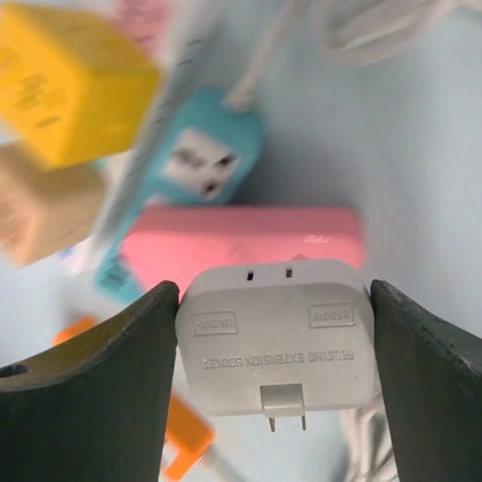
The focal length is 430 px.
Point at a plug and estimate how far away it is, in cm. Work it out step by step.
Position in the image: (273, 321)
Opposite edges: (270, 264), (282, 416)
Apparent span = √((282 - 270)² + (416 - 264)²) = 152 px
Actual span ≈ 5.3 cm
Depth = focal length × actual span / apparent span = 430 × 5.3 / 152 = 15.0 cm
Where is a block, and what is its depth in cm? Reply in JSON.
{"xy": [69, 77], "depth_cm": 19.7}
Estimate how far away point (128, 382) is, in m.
0.092
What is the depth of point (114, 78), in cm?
21.0
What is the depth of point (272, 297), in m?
0.137
